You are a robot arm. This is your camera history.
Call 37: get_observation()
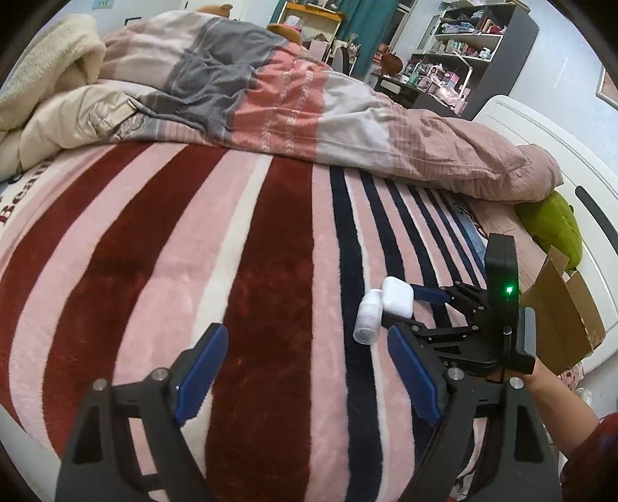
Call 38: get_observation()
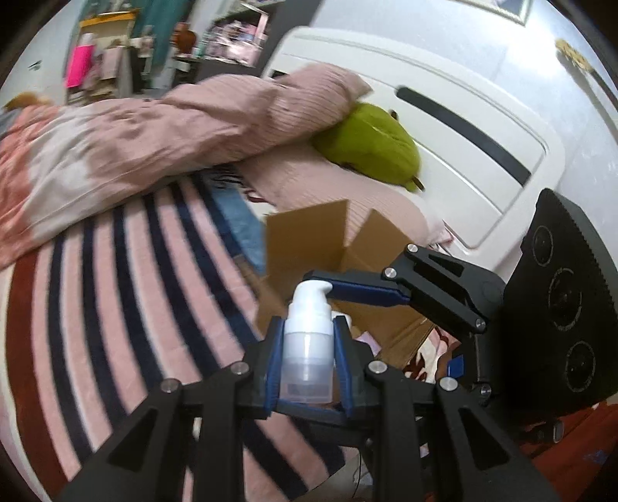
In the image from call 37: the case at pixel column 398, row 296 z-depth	0.252 metres.
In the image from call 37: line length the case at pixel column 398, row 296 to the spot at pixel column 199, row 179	0.288 metres.
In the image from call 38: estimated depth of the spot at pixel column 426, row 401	0.065 metres.
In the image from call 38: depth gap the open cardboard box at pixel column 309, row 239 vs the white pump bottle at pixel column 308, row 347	0.179 metres.
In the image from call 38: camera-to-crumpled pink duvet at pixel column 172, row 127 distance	0.352 metres.
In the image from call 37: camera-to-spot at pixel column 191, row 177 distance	0.276 metres.
